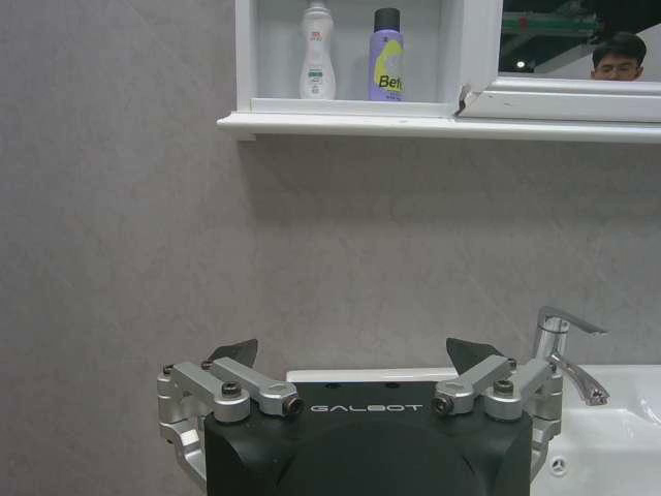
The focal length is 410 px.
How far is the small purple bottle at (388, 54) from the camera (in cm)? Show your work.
True size ~ 4.3 cm
Edge pixels: (370, 54), (403, 54)
Size in pixels = 403 - 370 = 33 px
Depth = focal length * true size / size in pixels = 410 * 4.3 / 33 = 53.4 cm
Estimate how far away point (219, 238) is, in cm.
62.0
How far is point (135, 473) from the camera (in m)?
0.677
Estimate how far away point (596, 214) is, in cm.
65.7
